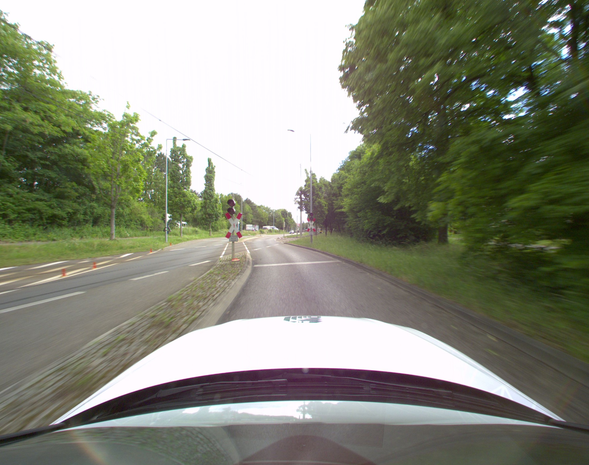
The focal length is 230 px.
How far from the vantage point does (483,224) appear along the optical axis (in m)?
4.18

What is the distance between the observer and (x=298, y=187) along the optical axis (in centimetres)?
2806

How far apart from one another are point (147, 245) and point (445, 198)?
804 inches

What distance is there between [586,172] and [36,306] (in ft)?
31.9

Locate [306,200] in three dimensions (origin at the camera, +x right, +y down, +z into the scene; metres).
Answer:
(1.46, -3.84, 27.75)

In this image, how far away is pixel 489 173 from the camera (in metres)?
4.47

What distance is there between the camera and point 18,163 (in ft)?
53.1

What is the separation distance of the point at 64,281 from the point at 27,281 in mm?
1083

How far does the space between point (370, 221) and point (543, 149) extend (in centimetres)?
1353

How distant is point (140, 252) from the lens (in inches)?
630

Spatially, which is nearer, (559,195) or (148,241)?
(559,195)

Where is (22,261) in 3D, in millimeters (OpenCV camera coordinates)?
(-12518, 1298, 10828)

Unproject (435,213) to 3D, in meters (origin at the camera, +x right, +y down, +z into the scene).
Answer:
(2.86, -0.38, 4.55)

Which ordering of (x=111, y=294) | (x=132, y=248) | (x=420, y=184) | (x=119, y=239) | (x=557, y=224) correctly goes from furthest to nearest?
1. (x=119, y=239)
2. (x=132, y=248)
3. (x=420, y=184)
4. (x=111, y=294)
5. (x=557, y=224)

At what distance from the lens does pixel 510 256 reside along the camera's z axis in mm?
5354

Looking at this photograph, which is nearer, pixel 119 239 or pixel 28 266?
pixel 28 266

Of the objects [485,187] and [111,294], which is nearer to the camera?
[485,187]

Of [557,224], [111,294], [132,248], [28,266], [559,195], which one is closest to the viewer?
[559,195]

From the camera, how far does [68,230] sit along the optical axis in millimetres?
18584

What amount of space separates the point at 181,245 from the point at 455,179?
77.0 ft

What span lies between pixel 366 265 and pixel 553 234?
521 centimetres

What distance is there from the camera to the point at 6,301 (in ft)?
18.0

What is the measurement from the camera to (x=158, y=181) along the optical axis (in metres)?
37.9
